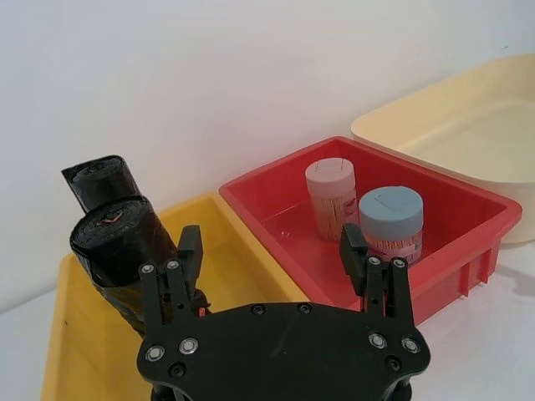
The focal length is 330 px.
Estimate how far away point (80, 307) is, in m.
0.310
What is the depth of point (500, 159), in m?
0.427
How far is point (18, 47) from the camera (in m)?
0.329
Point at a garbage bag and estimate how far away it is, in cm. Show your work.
Location: (118, 251)
Opposite edges: (94, 286), (170, 239)
Size in pixels = sqrt((170 - 94)^2 + (286 - 239)^2) = 89 px
Physical size: about 5.0 cm
Depth = focal length * physical size / size in pixels = 330 * 5.0 / 89 = 18.5 cm
